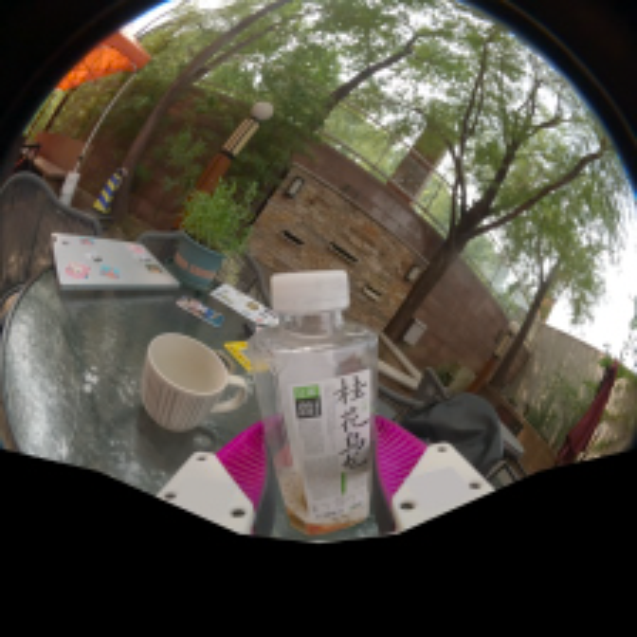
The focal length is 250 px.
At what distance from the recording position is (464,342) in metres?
4.38

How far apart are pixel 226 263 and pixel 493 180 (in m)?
4.50

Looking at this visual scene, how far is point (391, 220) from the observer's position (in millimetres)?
3415

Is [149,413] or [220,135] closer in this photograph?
[149,413]

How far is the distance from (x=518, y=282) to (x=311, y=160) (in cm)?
480.1

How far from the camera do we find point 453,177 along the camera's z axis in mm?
3217

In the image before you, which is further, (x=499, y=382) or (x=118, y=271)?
(x=499, y=382)

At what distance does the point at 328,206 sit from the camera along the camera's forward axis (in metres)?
3.20

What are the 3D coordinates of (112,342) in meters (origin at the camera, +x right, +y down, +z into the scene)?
(-0.282, 0.035, 0.245)

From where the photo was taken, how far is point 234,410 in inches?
12.50

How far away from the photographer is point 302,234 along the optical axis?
3277mm

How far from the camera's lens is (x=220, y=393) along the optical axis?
221 mm

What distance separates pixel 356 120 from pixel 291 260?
2.40 m

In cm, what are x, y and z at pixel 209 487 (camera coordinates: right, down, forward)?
(-4.1, 6.2, 6.8)

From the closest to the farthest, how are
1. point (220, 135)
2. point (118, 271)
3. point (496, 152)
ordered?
1. point (118, 271)
2. point (220, 135)
3. point (496, 152)

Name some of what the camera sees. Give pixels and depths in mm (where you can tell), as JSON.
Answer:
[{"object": "clear plastic bottle", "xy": [317, 399]}, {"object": "potted green plant", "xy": [214, 223], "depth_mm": 528}, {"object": "cream mug", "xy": [186, 376], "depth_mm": 262}, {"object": "book", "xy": [109, 265]}, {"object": "glass table", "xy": [72, 356]}]

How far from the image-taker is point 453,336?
427.5 centimetres

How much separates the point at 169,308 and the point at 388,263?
11.569ft
